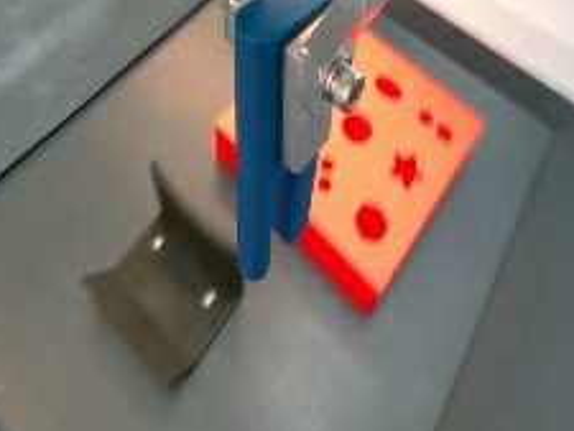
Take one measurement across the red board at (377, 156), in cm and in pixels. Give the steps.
Physical size ~ 23.6 cm
Edge pixels: (315, 257), (428, 75)
Size in pixels = sqrt((428 - 315)**2 + (257 - 75)**2) = 214 px
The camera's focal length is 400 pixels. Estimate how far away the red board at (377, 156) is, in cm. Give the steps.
Distance from the camera = focal length * physical size / size in pixels = 400 * 23.6 / 214 = 44.1 cm
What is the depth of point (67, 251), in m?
0.43
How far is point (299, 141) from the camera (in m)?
0.13
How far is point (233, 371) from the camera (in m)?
0.39
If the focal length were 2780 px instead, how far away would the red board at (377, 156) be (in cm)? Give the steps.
Distance from the camera = focal length * physical size / size in pixels = 2780 * 23.6 / 214 = 306.6 cm
